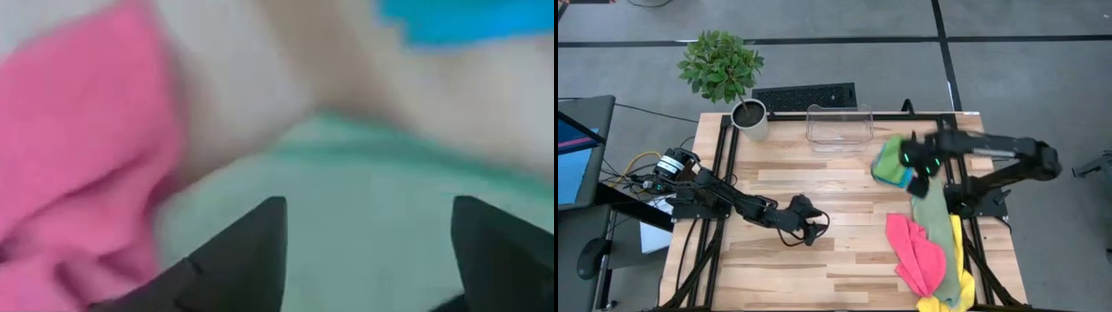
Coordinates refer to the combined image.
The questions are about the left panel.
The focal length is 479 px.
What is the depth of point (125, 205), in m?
0.218
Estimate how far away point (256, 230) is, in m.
0.086
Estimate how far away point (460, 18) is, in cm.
20.4
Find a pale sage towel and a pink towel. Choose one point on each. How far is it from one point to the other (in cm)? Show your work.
Pale sage towel: at (338, 231), depth ≈ 23.4 cm
Pink towel: at (46, 172), depth ≈ 21.7 cm
Difference across the image ≈ 13.7 cm
Depth difference = 23.4 − 21.7 = 1.7 cm
Straight-line distance = √(difference across the image² + depth difference²) = √(13.7² + 1.7²) = 13.8 cm
